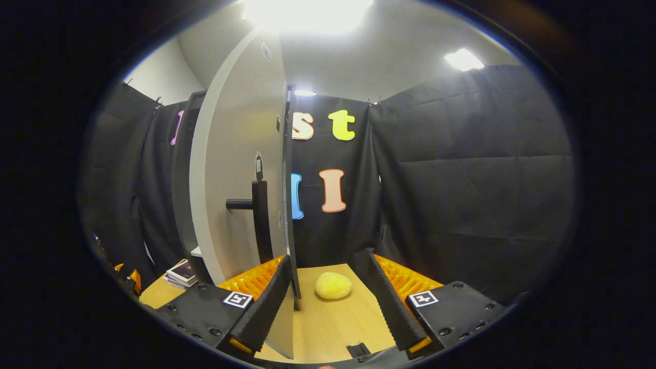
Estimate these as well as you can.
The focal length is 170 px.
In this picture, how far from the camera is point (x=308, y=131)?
943 mm
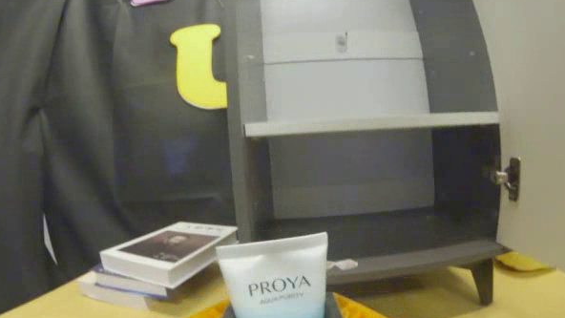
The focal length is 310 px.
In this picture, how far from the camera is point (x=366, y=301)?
468 mm
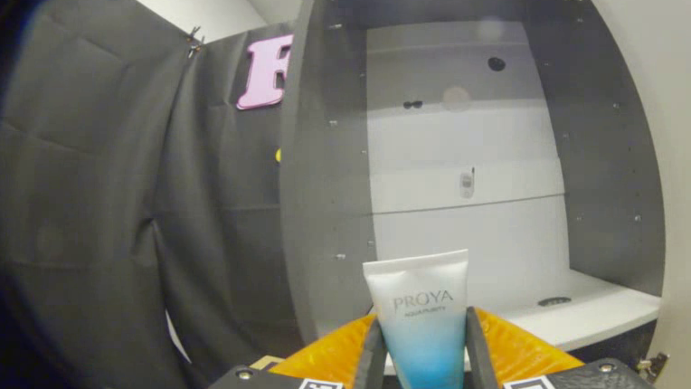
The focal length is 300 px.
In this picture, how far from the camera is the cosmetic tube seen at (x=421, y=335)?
114 mm
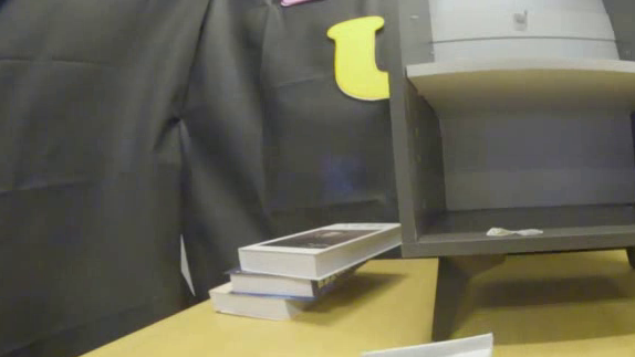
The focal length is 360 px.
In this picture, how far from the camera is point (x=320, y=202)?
933 mm
